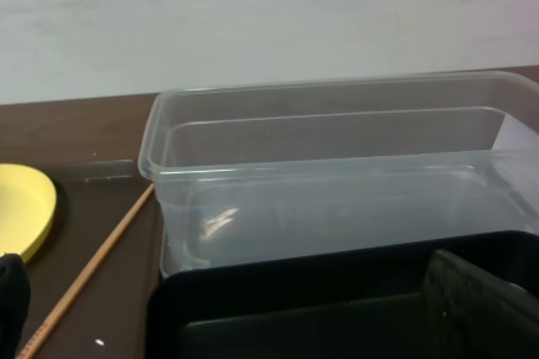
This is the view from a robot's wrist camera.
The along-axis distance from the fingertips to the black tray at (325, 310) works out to 12.7 cm.
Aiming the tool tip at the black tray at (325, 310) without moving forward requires 7.1 cm right and 14.4 cm down.
